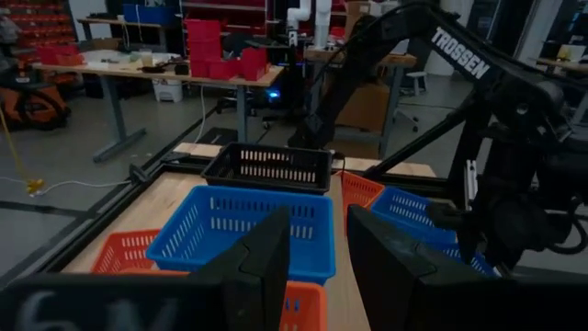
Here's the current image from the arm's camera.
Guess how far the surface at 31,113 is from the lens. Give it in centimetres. roughly 305.7 cm
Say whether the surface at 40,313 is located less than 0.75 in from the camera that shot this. no
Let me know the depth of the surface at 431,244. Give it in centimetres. roughly 51.3 cm
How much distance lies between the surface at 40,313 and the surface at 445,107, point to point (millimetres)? roughly 5076 mm
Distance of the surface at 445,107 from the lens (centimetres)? roughly 447.0 cm
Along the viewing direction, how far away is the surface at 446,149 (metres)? roughly 3.156 m
